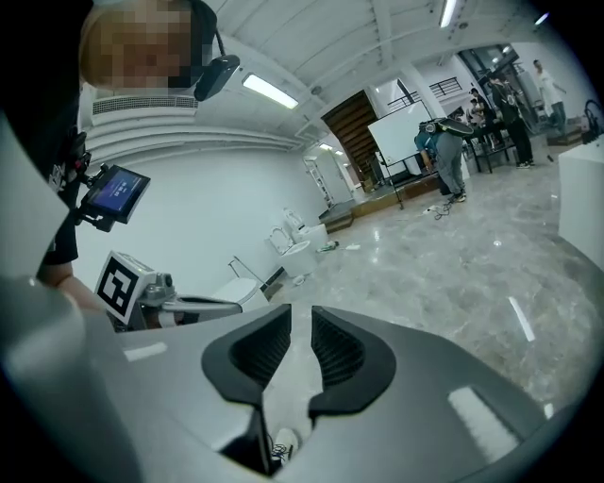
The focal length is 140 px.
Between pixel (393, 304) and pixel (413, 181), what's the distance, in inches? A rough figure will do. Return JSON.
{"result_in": 110}
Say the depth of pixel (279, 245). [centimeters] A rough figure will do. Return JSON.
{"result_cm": 198}
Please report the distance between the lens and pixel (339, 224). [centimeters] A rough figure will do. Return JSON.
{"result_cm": 316}
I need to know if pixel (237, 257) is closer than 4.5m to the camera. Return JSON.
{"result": true}
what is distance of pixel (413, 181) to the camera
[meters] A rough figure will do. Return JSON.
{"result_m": 2.38}
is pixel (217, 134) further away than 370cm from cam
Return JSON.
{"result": false}
